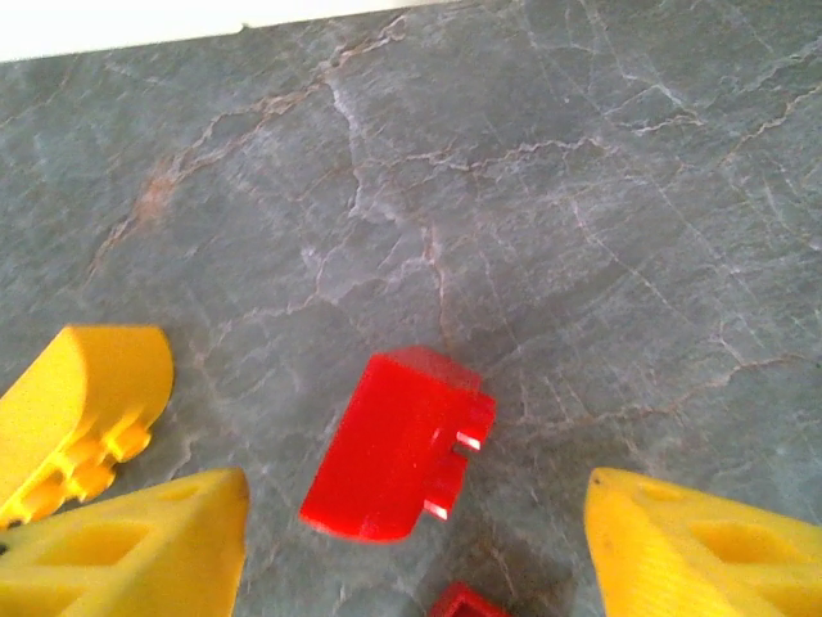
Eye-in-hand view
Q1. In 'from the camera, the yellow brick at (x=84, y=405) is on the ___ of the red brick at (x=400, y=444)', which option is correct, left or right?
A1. left

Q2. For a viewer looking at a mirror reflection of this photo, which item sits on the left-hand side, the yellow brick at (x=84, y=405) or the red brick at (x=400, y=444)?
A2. the red brick

